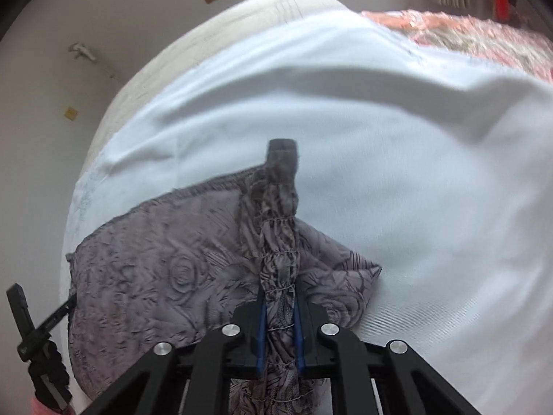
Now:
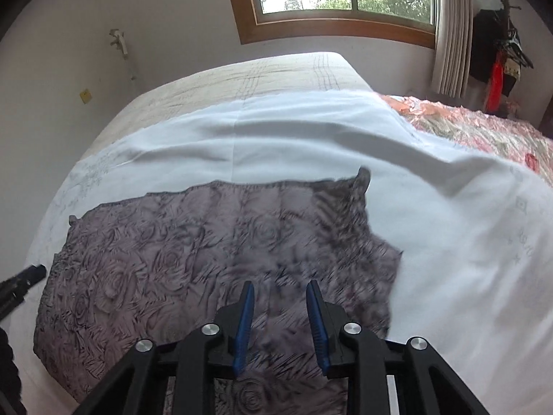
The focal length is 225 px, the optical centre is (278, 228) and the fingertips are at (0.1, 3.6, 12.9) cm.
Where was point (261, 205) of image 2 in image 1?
[179, 231]
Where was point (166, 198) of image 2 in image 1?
[113, 229]
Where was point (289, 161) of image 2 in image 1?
[232, 138]
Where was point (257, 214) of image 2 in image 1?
[173, 246]
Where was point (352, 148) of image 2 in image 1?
[315, 93]
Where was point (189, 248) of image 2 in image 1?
[127, 295]
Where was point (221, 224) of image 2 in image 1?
[147, 264]
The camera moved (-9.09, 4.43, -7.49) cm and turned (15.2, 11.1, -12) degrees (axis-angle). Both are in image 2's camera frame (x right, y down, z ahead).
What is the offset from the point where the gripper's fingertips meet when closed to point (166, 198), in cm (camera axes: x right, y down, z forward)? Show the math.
Match in image 1: (113, 229)
Lens distortion: too large to triangulate
Estimated depth ≈ 24.1 cm
Right of the camera ≈ -13.3 cm
Down from the camera ≈ -3.5 cm
Offset = (right, down, depth) - fingertips = (-13.3, -3.5, 24.1) - (0.1, 3.6, 12.9) = (-13.4, -7.1, 11.2) cm
Would the fingertips close on that exact spot? no
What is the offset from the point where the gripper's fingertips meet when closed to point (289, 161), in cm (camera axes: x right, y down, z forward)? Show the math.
Match in image 1: (232, 138)
Lens distortion: small
Without the rotation = (232, 138) rotated by (-15.2, -11.1, 12) degrees = (203, 187)
Disparity in x = 203 - 289 = -86 px
Pixels from centre = 203 - 278 = -75 px
Depth = (focal length · move right - pixels from centre · move ahead) / disparity = (225 · (-9.09) - (-75) · (-7.49)) / (-86) = (-2045.25 - 561.75) / (-86) = -2607 / (-86) = 30.3 cm
Right of the camera ≈ 1.5 cm
Down from the camera ≈ -9.2 cm
Offset = (right, down, depth) - fingertips = (1.5, -9.2, 30.3) - (0.1, 3.6, 12.9) = (1.4, -12.8, 17.4) cm
Would the fingertips close on that exact spot? no
